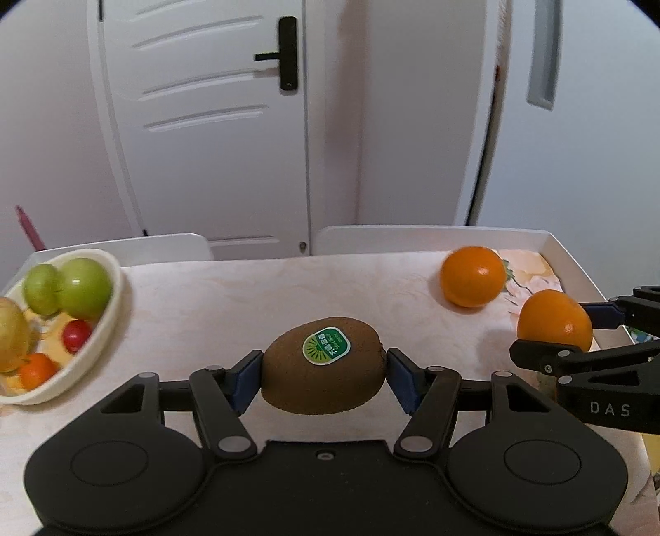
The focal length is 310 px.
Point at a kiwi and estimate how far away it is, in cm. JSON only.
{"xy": [301, 386], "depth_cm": 12.4}
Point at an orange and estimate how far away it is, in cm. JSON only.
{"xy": [473, 274], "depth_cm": 23.2}
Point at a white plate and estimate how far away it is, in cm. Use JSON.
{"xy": [88, 354], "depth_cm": 18.0}
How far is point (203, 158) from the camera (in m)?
1.05
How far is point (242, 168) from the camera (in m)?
1.09
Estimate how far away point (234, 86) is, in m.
0.88
